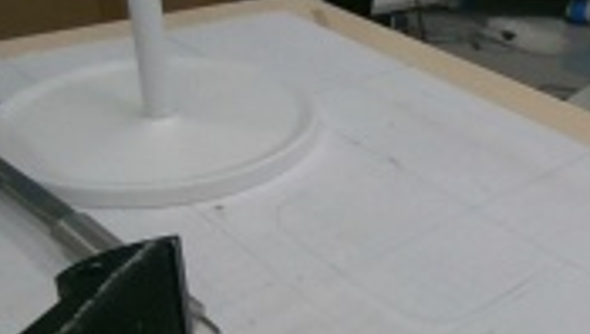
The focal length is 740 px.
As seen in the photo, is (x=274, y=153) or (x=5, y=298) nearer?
(x=5, y=298)

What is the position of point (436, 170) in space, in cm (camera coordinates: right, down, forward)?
(9.2, 0.2, 47.0)

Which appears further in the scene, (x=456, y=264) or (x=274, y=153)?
(x=274, y=153)

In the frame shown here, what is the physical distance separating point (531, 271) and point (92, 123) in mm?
301

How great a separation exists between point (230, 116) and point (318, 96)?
0.286ft

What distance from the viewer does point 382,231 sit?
0.412 meters

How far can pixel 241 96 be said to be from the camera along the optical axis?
0.548 m

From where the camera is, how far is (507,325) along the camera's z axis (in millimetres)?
333

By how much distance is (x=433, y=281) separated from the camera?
0.367m

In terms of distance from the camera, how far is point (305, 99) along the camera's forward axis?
54.4 cm

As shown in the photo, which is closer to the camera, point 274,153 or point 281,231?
point 281,231

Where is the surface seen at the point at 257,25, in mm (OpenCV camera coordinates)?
(-29, -132, 728)

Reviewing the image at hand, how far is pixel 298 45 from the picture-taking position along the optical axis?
0.678 metres

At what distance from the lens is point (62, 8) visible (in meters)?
1.880

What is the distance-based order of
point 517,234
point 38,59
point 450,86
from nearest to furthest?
point 517,234
point 450,86
point 38,59

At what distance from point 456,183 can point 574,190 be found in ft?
0.247

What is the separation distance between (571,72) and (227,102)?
2.234 m

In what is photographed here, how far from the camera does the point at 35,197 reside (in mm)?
437

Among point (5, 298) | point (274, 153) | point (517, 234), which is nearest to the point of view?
point (5, 298)

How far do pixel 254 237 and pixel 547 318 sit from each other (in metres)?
0.164

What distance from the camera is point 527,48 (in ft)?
8.953

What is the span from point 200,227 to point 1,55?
327mm

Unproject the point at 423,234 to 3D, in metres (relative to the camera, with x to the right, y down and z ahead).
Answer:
(0.072, 0.038, 0.405)
